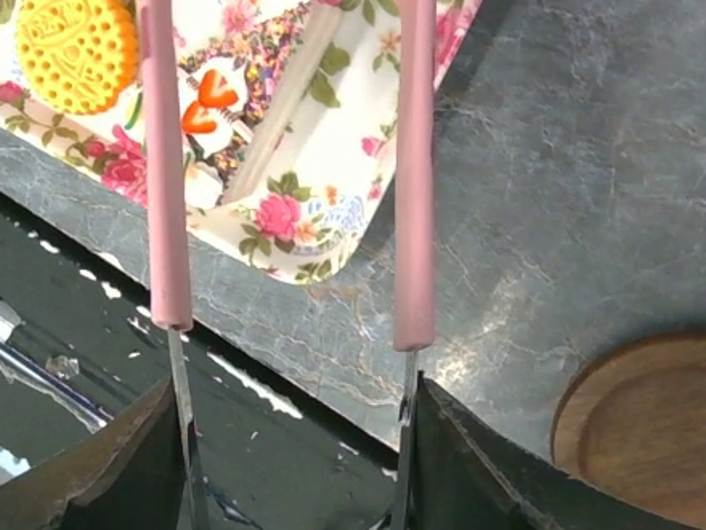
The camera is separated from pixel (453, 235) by 24.2 cm.
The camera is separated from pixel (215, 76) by 20.7 cm.
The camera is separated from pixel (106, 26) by 23.7 cm.
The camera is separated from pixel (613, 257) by 23.0 cm.
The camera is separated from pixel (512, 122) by 22.7 cm.
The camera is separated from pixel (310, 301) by 26.3 cm.
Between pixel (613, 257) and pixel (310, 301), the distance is 10.6 cm.
